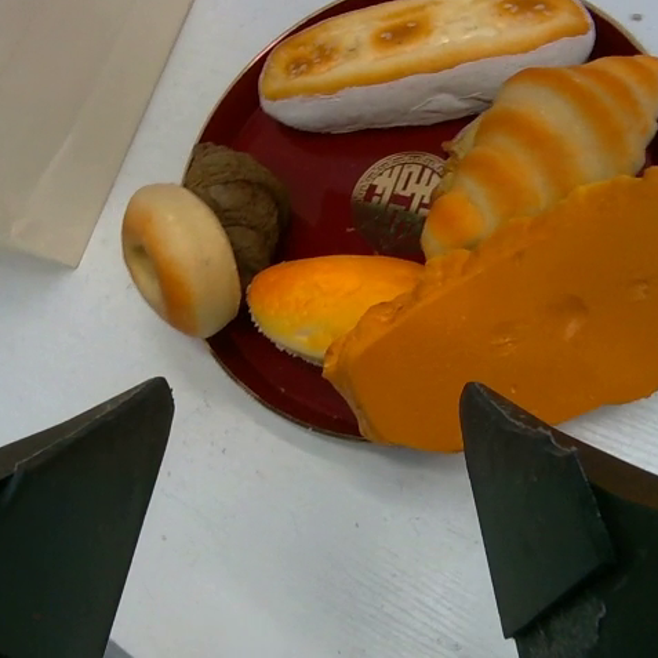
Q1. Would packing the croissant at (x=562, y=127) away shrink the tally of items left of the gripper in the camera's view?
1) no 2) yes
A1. 1)

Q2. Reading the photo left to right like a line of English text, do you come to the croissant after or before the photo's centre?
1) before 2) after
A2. 2)

